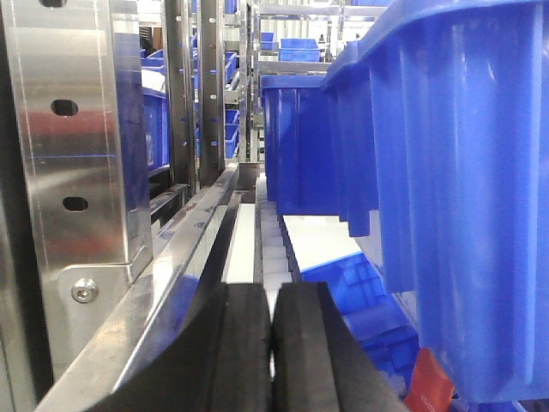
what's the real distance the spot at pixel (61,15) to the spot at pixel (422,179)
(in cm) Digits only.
19.1
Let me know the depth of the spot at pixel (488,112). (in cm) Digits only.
16.3
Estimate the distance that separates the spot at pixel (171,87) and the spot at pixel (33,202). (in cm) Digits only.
66.2
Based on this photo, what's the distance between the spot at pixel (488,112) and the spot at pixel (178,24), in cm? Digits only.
80.5
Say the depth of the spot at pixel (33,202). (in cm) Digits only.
22.9
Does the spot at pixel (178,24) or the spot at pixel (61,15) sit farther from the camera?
spot at pixel (178,24)
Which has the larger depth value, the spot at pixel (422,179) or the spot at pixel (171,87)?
spot at pixel (171,87)
